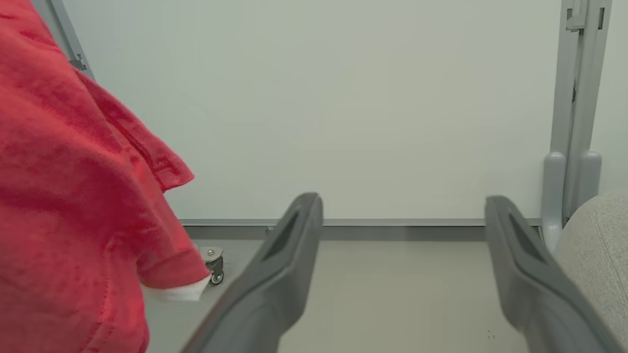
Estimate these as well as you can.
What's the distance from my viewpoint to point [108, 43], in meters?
Looks like 0.920 m.
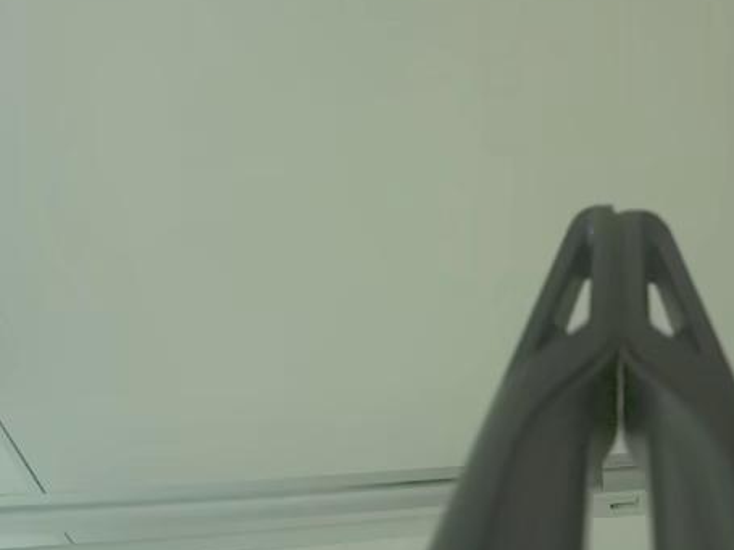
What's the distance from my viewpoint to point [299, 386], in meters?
Looks like 1.080 m.
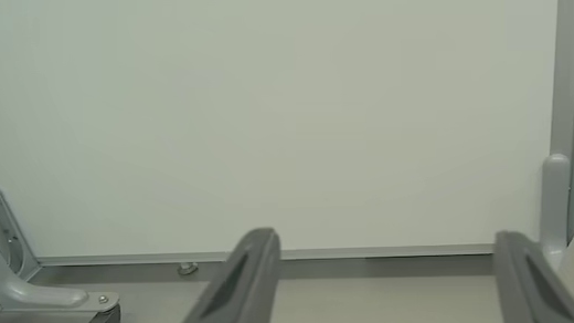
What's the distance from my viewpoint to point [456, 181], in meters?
Looks like 0.819 m.
